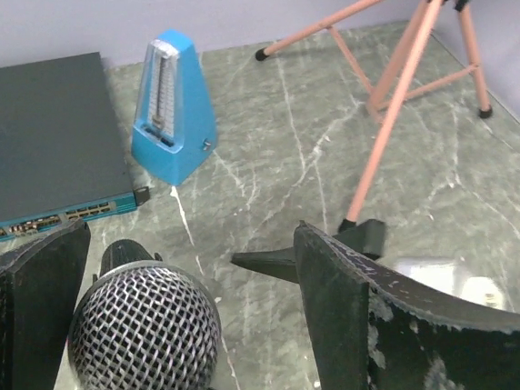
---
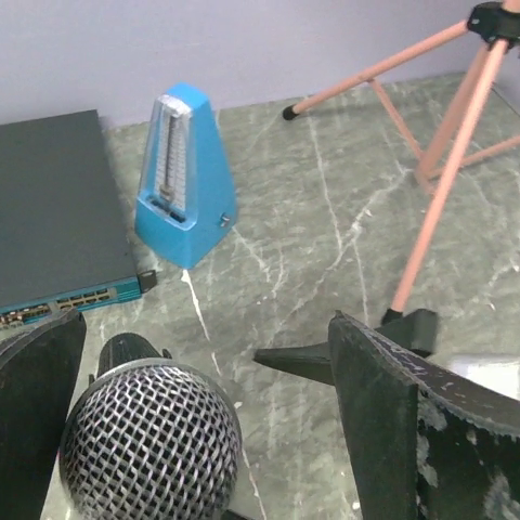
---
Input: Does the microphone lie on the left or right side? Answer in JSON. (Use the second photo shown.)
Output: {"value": "left"}
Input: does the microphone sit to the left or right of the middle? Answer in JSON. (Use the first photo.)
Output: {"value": "left"}
